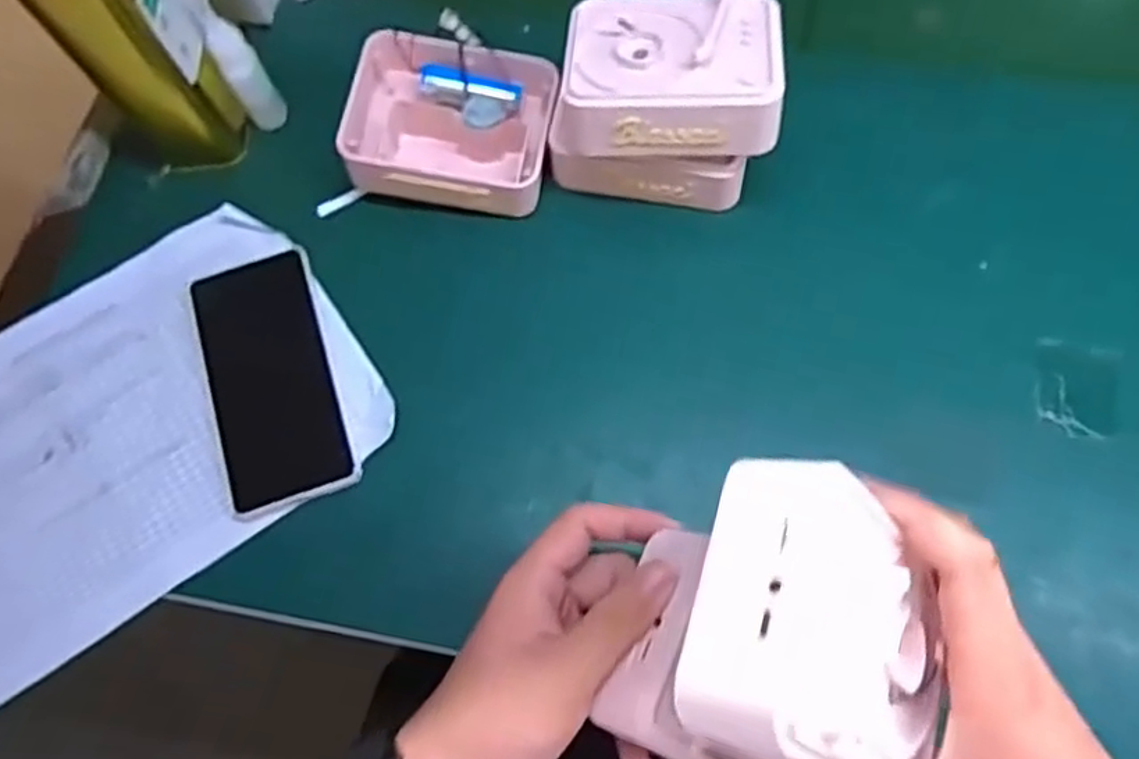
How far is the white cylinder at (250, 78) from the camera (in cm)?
56.2
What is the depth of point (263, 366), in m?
0.52
